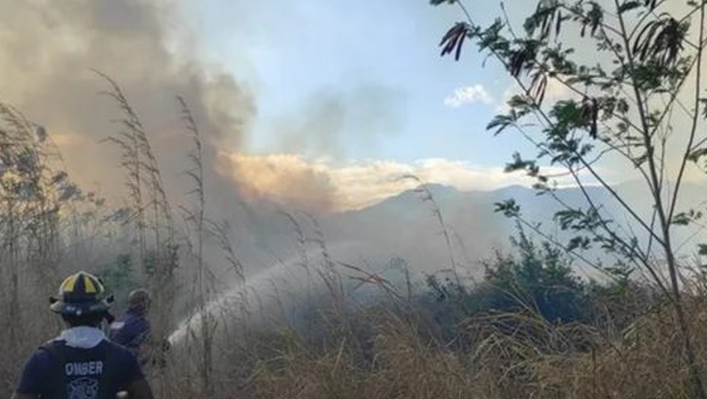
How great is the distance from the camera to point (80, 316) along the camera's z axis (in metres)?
3.82

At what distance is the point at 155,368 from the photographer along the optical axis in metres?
5.78

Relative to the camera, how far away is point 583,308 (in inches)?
204

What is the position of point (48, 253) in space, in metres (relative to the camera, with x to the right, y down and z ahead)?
(-2.91, 0.51, 7.06)

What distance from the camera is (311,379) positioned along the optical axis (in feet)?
16.6

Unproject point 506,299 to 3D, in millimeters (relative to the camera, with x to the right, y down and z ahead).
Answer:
(1135, 747, 5659)

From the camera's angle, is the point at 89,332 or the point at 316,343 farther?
the point at 316,343

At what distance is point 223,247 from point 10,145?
246 cm

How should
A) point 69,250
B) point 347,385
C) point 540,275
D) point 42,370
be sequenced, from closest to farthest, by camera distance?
point 42,370 → point 347,385 → point 540,275 → point 69,250

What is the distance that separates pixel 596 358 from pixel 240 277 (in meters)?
3.45

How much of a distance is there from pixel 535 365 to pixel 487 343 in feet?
1.45

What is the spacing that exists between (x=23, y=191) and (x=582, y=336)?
17.7ft

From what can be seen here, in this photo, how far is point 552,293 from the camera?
17.4ft

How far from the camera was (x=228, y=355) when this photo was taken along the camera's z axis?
233 inches

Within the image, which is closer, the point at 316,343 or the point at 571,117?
the point at 571,117

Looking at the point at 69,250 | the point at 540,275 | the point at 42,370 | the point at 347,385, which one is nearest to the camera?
the point at 42,370

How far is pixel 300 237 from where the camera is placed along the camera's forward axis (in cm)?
670

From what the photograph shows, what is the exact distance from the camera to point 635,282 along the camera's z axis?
461 cm

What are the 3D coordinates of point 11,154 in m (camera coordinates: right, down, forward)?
(-3.35, -0.44, 7.29)

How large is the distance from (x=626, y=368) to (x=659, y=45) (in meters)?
1.73

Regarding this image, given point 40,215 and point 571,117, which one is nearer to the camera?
point 571,117

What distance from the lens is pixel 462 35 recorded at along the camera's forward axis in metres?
4.19

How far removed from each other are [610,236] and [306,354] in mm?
2298
